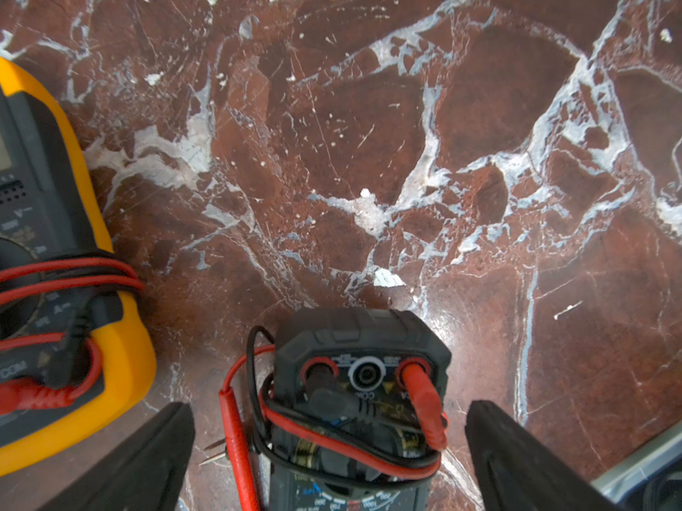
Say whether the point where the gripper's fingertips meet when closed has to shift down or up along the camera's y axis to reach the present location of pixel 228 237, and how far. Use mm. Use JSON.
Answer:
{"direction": "up", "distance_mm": 58}

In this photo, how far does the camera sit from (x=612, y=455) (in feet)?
0.55

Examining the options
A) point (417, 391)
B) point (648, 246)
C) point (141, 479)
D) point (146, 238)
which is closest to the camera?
point (141, 479)

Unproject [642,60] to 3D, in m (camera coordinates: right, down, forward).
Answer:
(0.165, -0.101, 0.164)

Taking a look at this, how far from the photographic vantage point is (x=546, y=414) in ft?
0.53

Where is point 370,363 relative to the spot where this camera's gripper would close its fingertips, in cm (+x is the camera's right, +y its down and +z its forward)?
(1.4, -1.4, 0.7)

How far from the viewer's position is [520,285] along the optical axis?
15.9 cm

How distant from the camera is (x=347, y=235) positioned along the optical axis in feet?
0.49

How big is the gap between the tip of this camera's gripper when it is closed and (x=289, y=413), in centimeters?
1.3

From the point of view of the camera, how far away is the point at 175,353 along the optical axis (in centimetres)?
14.1

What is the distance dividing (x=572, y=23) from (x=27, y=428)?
0.30 metres

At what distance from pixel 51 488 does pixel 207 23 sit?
0.23 meters

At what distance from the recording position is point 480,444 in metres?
0.09

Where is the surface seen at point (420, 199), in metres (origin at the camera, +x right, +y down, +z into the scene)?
(0.041, -0.028, 0.153)

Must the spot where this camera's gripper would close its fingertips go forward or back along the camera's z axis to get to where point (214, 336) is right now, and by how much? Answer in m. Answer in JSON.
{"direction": "forward", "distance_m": 0.048}

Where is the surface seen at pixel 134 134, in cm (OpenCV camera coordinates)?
(-10.3, -5.6, 13.7)

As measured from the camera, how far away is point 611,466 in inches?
6.56

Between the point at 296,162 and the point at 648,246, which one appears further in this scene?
the point at 648,246

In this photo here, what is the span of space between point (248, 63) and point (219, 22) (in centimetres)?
2.4

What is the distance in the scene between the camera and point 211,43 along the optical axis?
14.1 cm

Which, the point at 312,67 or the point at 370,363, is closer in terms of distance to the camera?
the point at 370,363

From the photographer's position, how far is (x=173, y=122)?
0.14 meters

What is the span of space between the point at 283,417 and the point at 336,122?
5.03 inches

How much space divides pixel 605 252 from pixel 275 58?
20.2cm

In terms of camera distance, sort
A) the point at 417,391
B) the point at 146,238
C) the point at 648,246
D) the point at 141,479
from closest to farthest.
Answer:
the point at 141,479, the point at 417,391, the point at 146,238, the point at 648,246

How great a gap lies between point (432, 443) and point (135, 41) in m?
0.21
